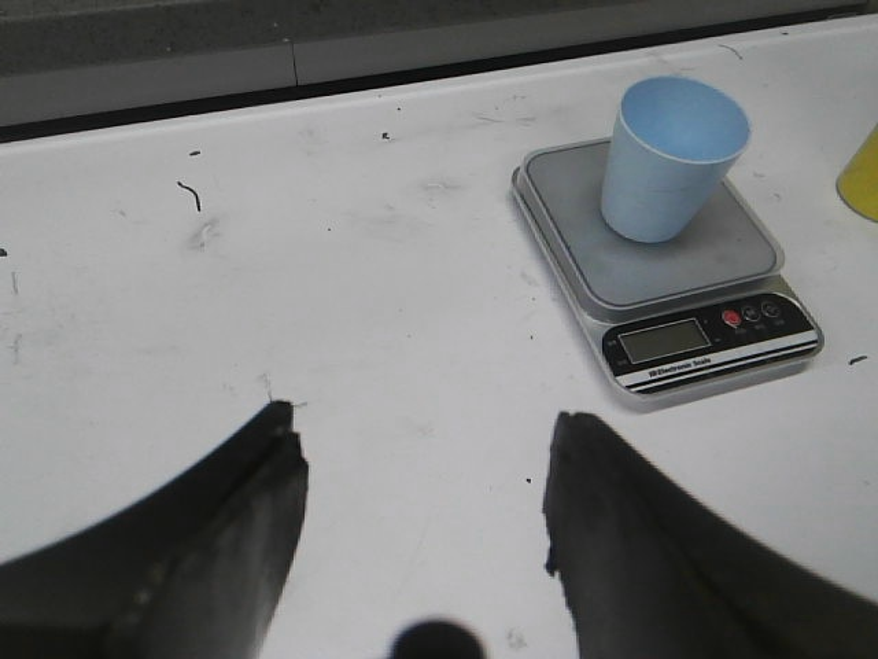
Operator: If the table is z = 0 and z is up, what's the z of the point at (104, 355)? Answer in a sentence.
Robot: Its height is 0 millimeters.
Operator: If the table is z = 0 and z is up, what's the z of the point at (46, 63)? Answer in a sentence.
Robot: It's 60 millimeters up.
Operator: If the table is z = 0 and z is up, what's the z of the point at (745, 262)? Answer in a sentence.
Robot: Its height is 36 millimeters.
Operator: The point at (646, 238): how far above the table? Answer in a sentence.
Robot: Its height is 46 millimeters.
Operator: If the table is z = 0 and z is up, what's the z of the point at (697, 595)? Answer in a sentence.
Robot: It's 289 millimeters up.
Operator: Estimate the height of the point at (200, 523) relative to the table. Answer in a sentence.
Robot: It's 286 millimeters up.
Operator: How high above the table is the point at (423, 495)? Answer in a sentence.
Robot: It's 0 millimeters up.
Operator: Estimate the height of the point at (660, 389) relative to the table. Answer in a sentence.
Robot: It's 20 millimeters up.
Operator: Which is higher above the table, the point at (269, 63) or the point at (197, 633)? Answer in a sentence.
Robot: The point at (197, 633) is higher.
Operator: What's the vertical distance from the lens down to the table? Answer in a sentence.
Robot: The camera is at 364 millimeters.
